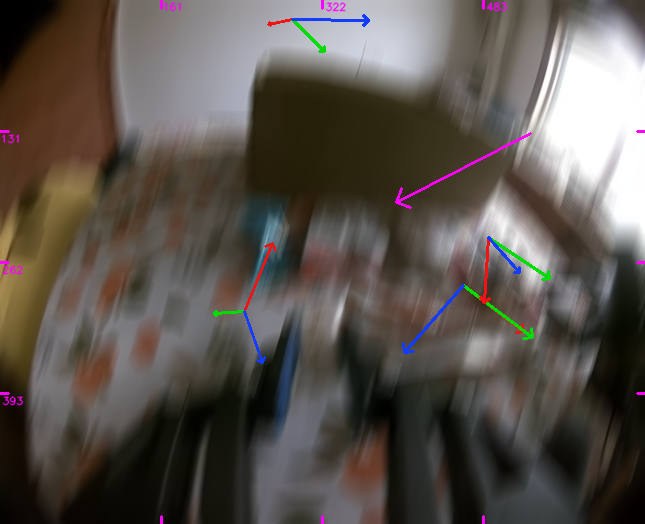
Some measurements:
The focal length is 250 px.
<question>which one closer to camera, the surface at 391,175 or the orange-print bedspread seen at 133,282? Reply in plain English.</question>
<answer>The orange-print bedspread seen at 133,282 sits closer.</answer>
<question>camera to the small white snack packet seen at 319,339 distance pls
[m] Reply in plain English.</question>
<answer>Somewhere near 0.112 m.</answer>
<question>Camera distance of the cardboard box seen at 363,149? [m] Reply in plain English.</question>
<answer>The cardboard box seen at 363,149 sits about 0.196 m away.</answer>
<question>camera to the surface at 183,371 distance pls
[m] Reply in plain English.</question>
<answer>That's 0.120 m.</answer>
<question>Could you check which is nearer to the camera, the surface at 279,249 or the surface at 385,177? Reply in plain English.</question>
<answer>The surface at 279,249 is nearer the lens.</answer>
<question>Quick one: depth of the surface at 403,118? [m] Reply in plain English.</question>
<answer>0.173 m from the camera.</answer>
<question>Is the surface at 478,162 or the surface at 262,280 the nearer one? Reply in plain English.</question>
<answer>Should be the surface at 262,280.</answer>
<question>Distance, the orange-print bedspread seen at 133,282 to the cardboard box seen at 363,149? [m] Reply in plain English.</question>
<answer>Best guess: 0.218 m.</answer>
